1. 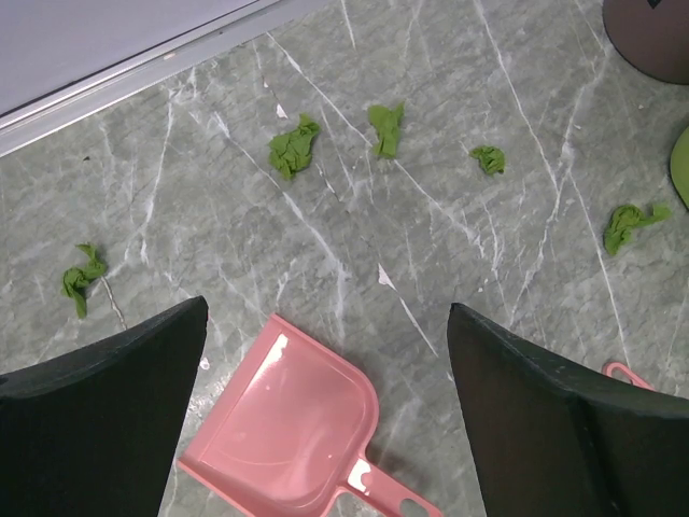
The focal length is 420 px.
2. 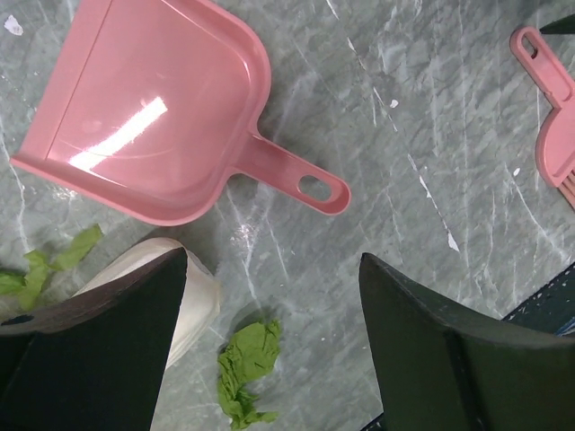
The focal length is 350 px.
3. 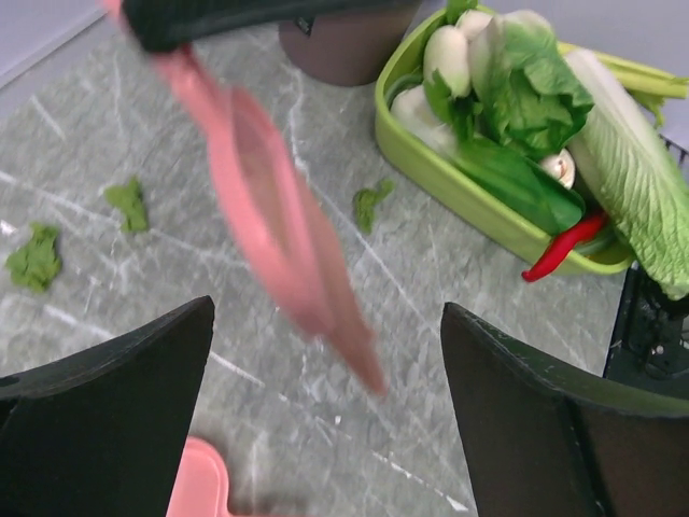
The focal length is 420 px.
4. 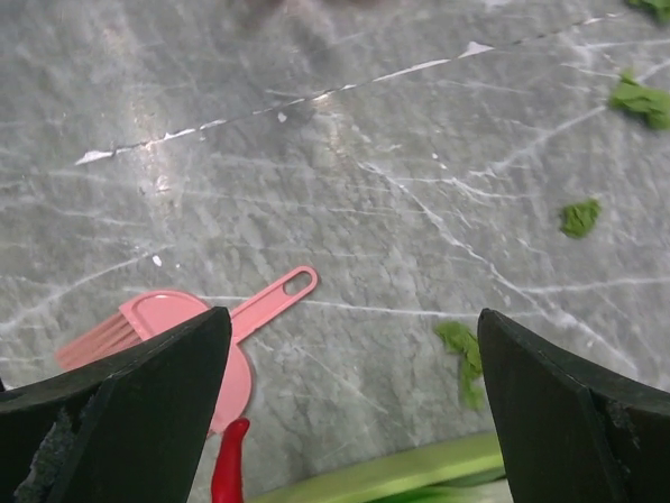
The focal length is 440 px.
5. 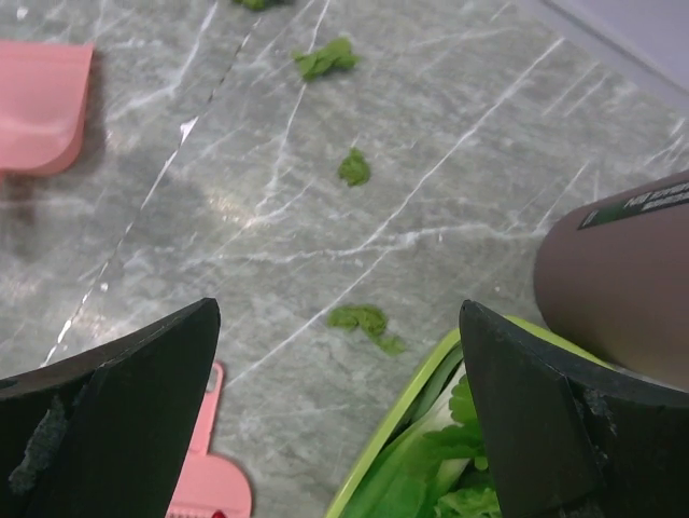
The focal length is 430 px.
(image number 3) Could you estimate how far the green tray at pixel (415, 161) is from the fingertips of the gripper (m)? ~0.354 m.
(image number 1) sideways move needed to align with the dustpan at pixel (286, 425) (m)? Left: 0.043 m.
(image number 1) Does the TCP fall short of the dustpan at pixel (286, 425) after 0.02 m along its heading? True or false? True.
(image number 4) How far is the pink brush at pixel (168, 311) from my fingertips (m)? ~0.231 m.
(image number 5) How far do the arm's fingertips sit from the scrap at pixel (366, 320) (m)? ~0.249 m.
